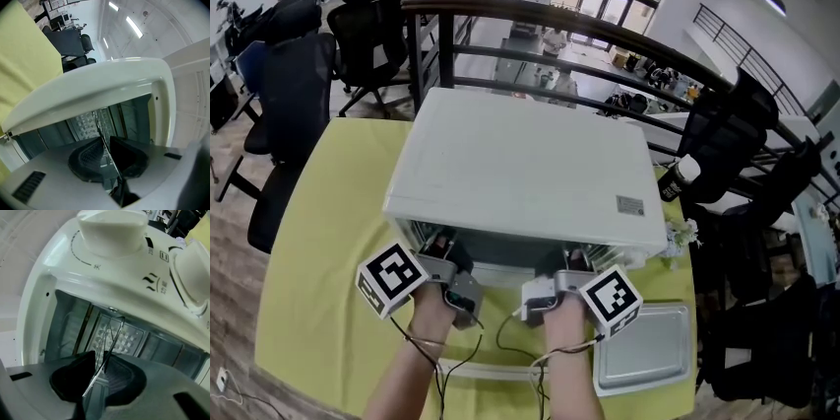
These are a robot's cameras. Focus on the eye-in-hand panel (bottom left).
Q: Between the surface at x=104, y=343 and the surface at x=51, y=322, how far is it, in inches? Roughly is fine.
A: My estimate is 11 in.
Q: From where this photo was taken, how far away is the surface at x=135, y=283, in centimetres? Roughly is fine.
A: 3 cm or so.
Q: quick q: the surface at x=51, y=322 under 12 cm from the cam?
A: Yes
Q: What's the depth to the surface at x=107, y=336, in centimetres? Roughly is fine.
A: It's 29 cm away.
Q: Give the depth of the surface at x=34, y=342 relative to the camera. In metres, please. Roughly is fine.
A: About 0.04 m from the camera.
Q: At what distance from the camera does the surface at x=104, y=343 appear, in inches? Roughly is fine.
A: 11 in from the camera.
